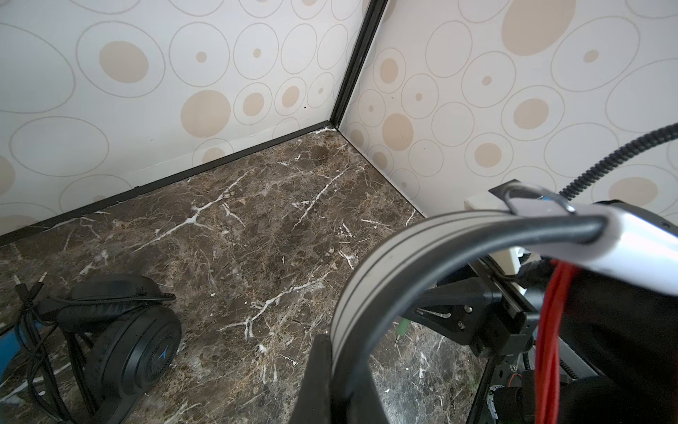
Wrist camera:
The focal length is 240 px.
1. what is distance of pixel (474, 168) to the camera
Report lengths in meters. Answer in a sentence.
The depth of pixel (474, 168) is 0.614 m.
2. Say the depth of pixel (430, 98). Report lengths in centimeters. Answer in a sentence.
From where the picture was taken, pixel (430, 98) is about 61.5 cm away.
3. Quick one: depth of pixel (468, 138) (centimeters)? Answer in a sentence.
In camera coordinates, pixel (468, 138) has a depth of 59.6 cm.
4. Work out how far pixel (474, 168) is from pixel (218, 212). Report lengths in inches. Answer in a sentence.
The direct distance between pixel (474, 168) and pixel (218, 212) works out to 24.5 in.
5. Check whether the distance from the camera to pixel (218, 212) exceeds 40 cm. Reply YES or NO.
YES
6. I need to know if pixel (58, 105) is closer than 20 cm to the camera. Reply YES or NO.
NO
